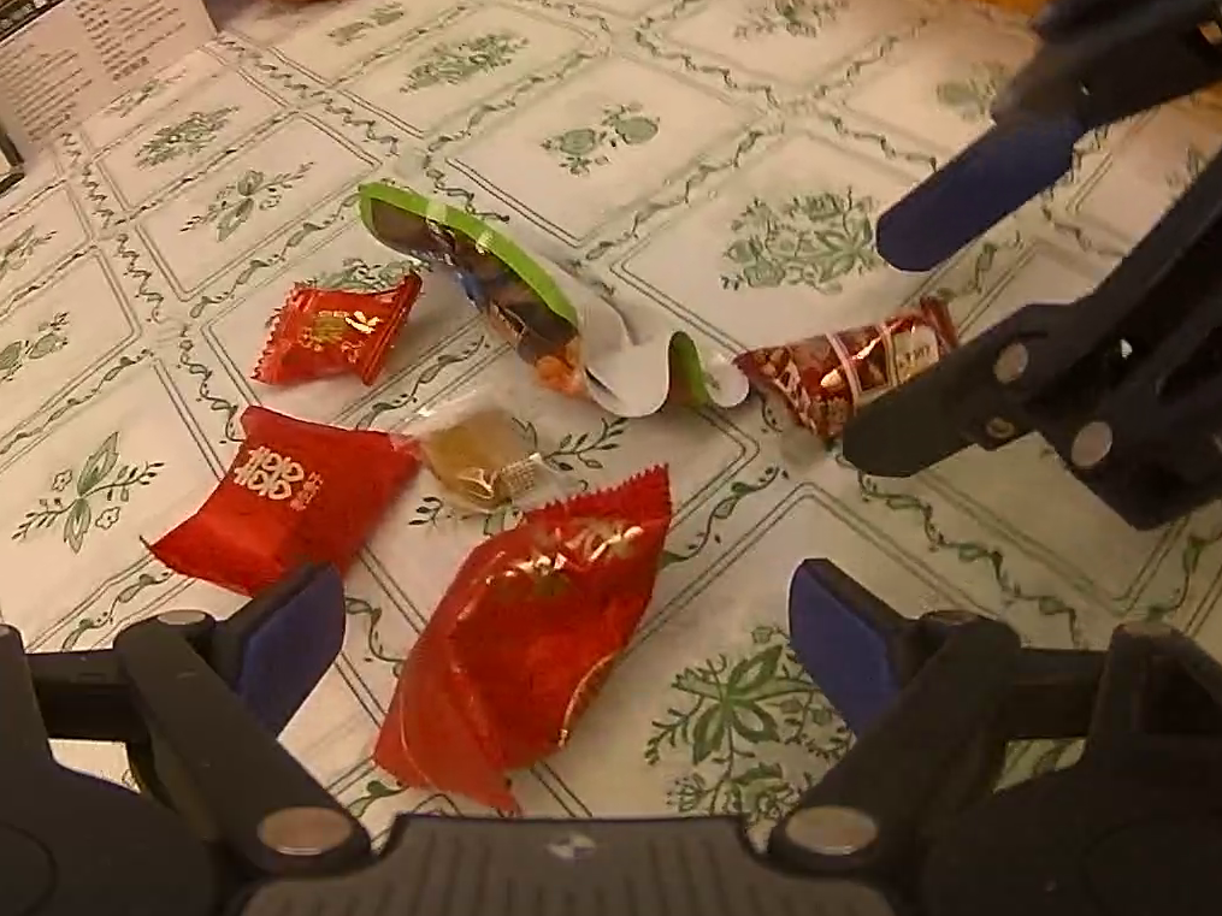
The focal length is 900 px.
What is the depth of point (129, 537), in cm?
21.8
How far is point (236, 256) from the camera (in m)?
0.29
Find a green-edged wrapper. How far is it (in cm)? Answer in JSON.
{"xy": [520, 300], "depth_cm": 21.1}
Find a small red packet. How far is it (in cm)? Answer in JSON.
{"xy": [341, 342], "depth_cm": 22.9}
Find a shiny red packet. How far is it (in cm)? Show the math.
Pixel: (533, 655)
Edge pixels: (455, 579), (608, 671)
Apparent size = √((608 - 455)² + (671 - 579)²) = 179 px
True size ≈ 3.1 cm
Distance = focal length · true size / apparent size = 900 · 3.1 / 179 = 15.6 cm
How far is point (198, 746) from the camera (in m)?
0.07
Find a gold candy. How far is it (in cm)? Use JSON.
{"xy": [478, 456], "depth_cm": 19.8}
